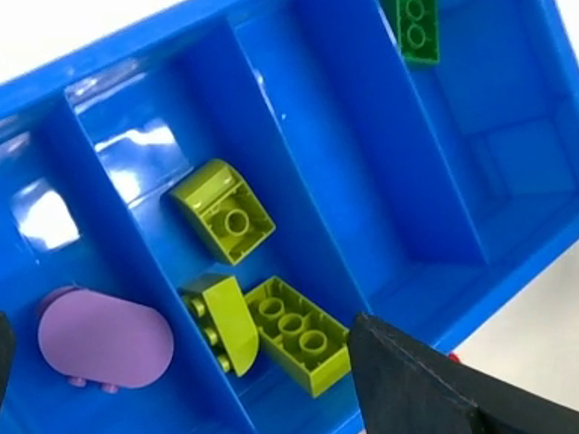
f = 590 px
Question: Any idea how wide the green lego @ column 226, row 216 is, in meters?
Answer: My estimate is 0.049 meters.

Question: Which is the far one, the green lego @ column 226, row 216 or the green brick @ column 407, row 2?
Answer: The green brick, by depth.

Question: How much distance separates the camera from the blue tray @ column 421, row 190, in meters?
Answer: Estimated at 0.336 meters.

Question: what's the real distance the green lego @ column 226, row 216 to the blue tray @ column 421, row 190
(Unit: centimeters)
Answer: Roughly 11.9 centimeters.

